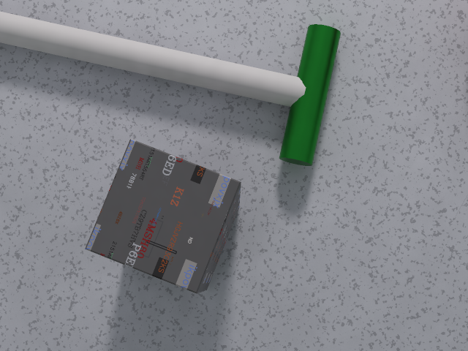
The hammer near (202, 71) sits 28.5 in from the camera.
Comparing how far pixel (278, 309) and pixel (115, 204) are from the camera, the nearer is pixel (115, 204).
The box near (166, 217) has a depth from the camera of 21.2 in.
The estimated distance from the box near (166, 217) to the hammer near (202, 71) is 8.5 in.
